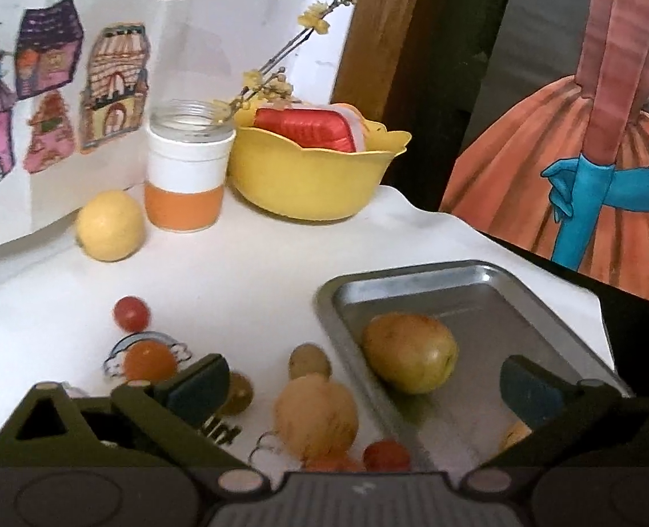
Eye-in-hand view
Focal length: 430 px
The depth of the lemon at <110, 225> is 11.5 inches.
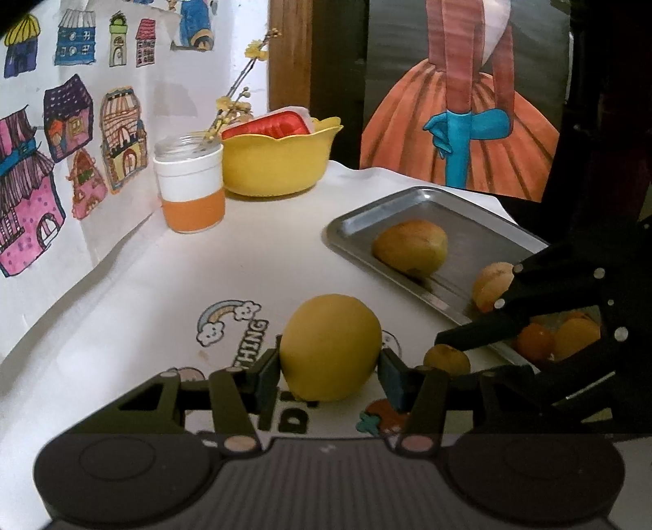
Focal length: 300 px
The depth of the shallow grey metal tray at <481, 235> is 13.0 inches.
